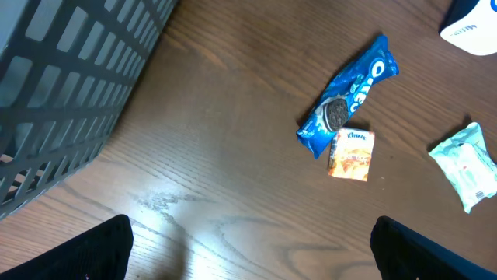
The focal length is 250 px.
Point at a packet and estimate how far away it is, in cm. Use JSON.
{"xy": [373, 68], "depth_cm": 33.8}
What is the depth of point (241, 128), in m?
0.367
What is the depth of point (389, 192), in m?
0.404
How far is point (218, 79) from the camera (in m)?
0.357
